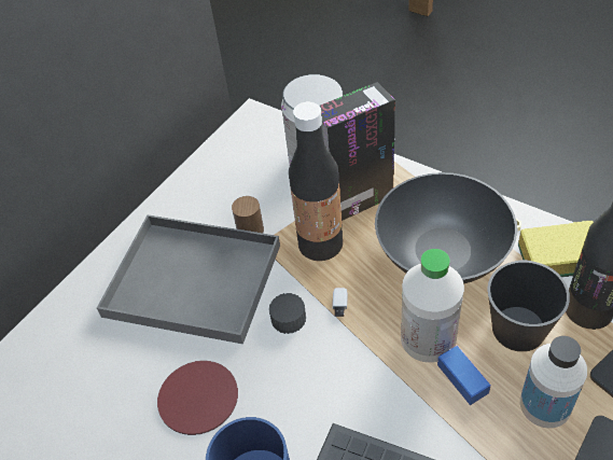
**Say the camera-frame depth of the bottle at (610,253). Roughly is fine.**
30 inches

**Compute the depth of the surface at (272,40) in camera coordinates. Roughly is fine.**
98 inches

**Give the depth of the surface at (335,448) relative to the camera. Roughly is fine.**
31 inches

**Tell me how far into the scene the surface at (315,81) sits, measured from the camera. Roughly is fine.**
40 inches

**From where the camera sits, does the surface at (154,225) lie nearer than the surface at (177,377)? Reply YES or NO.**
NO

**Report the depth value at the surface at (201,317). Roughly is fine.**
36 inches

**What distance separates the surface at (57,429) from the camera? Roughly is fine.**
33 inches

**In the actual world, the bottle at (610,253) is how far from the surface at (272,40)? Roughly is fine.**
74 inches

